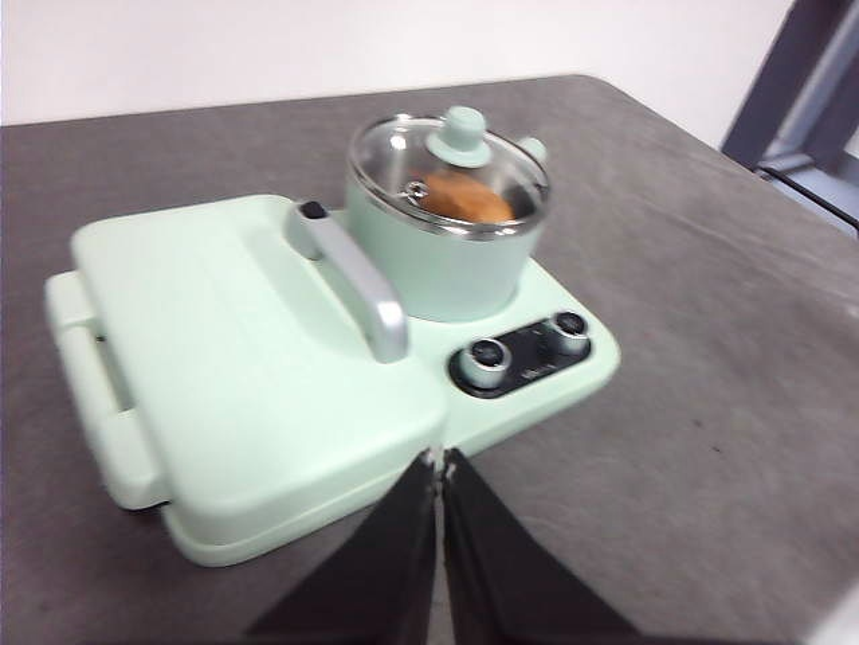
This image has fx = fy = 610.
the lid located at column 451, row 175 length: 6.1 inches
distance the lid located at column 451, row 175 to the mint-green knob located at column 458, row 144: 1.2 inches
